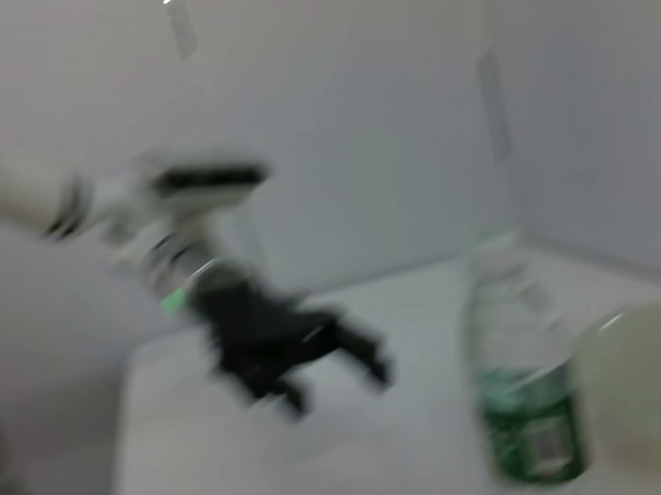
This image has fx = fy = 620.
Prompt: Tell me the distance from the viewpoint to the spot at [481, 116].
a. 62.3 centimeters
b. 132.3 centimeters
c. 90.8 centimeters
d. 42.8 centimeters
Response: c

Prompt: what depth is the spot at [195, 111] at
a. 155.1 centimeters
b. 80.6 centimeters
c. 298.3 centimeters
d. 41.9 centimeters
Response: b

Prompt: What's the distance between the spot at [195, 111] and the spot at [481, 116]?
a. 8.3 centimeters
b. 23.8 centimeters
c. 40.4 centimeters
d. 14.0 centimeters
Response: c

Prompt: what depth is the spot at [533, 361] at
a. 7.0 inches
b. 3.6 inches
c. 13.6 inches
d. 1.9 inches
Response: c

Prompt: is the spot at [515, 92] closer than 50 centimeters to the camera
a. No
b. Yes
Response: a

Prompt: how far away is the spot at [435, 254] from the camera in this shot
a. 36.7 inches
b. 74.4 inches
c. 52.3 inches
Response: a

